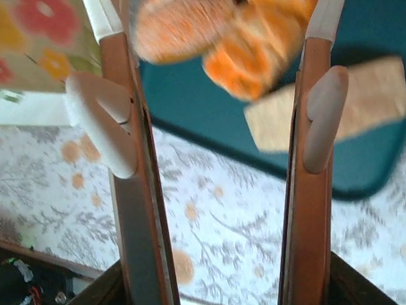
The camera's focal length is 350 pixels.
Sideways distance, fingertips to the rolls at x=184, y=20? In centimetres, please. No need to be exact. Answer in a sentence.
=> Lining my fingers up with the rolls at x=184, y=20 takes a sideways move of 3 cm to the left.
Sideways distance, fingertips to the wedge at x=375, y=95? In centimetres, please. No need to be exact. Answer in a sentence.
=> Lining my fingers up with the wedge at x=375, y=95 takes a sideways move of 11 cm to the right.
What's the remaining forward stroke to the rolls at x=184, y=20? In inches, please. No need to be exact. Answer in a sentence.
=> The approach depth from the fingertips to the rolls at x=184, y=20 is about 9 in.
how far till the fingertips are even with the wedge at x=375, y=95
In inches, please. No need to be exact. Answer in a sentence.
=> In the pointing direction, the distance still to close between the jaws and the wedge at x=375, y=95 is 7 in.
